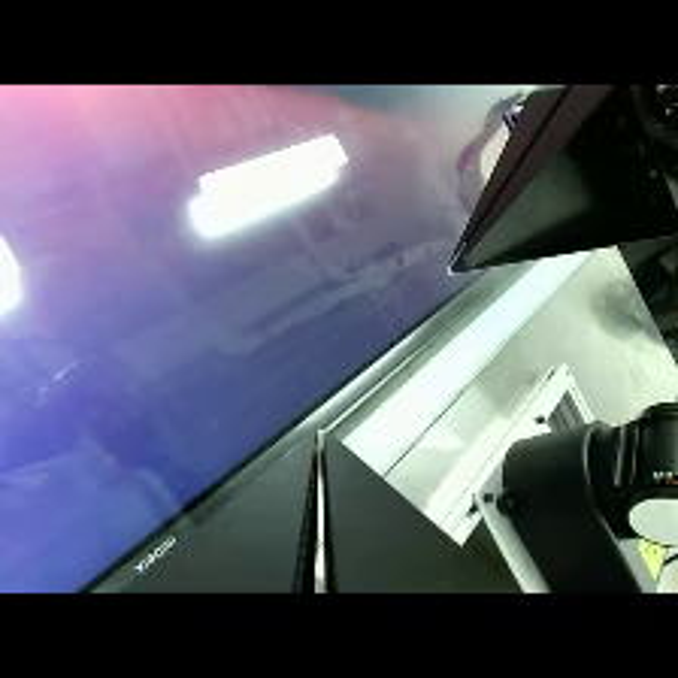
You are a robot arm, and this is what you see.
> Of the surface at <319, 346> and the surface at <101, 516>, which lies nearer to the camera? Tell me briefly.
The surface at <101, 516> is in front.
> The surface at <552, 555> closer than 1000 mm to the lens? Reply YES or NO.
YES
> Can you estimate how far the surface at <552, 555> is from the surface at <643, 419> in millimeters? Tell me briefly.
That's roughly 129 mm.
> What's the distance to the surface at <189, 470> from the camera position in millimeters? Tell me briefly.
About 430 mm.
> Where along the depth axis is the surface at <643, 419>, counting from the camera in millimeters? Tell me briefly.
It's roughly 541 mm from the lens.
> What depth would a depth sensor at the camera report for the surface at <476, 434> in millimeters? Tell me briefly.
Somewhere near 631 mm.
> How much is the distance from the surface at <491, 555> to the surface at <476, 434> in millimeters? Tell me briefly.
It comes to 108 mm.
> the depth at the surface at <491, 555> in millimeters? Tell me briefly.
I'd estimate 569 mm.
